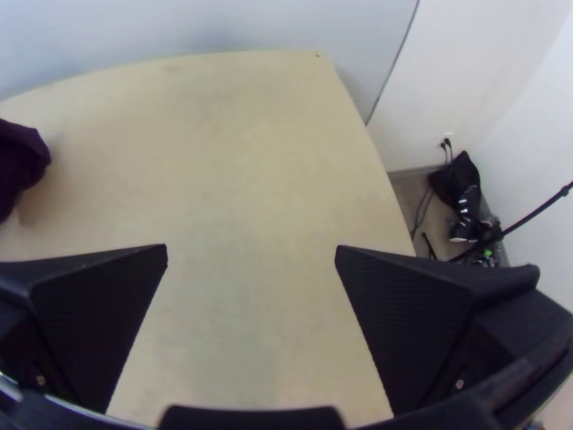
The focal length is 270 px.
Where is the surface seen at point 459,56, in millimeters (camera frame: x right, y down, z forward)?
(598, -492, 657)

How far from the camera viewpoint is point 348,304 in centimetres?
30.0

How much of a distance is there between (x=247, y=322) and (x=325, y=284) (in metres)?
0.097

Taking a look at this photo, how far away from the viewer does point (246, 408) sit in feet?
0.777

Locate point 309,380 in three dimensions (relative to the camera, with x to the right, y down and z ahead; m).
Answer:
(0.030, 0.181, 0.259)

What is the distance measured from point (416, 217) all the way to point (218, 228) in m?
1.320

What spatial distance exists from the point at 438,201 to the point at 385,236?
52.74 inches

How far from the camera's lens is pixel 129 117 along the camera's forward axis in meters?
0.360

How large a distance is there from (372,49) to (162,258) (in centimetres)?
72.8

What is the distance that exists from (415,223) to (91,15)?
1.550 m

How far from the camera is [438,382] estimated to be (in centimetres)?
5.1

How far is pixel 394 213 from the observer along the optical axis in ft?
1.175

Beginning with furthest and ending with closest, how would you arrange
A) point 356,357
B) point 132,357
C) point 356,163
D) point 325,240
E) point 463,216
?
1. point 463,216
2. point 356,163
3. point 325,240
4. point 356,357
5. point 132,357

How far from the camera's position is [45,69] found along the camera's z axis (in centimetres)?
36.9

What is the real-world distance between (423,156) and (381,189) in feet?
3.543

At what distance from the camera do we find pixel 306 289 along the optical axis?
301mm

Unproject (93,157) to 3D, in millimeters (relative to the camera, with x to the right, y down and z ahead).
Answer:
(-282, -79, 323)

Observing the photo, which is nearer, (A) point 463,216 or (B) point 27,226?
(B) point 27,226

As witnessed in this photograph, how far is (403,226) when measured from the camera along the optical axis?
35.2cm

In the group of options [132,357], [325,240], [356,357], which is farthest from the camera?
[325,240]

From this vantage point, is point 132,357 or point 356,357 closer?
point 132,357

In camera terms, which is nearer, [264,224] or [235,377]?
[235,377]

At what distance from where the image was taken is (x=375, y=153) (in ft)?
1.300
